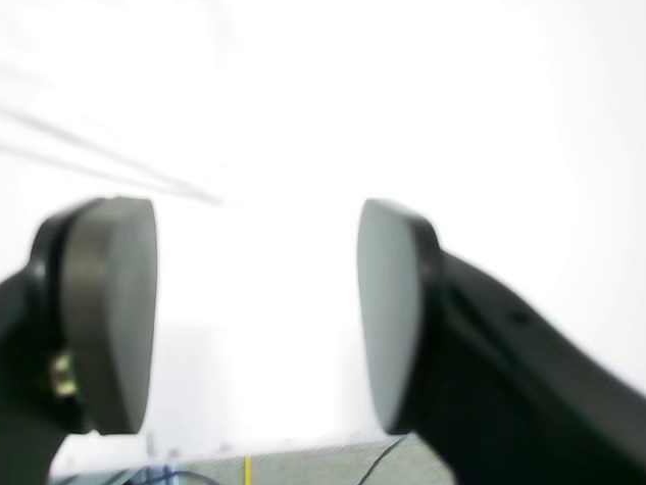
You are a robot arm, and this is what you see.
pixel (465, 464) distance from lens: 8.1cm
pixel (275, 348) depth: 17.8cm
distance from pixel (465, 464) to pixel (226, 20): 16.4cm
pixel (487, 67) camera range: 19.2cm
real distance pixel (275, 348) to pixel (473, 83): 10.7cm
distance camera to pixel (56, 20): 19.1cm
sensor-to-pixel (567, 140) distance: 18.8cm
